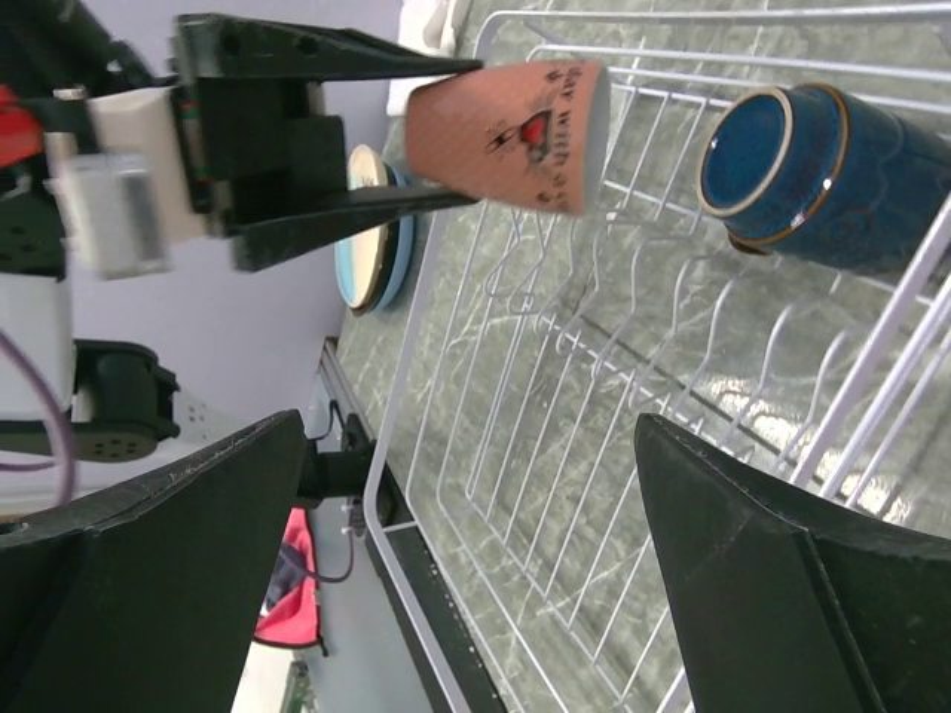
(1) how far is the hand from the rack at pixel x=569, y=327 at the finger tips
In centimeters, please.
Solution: 33
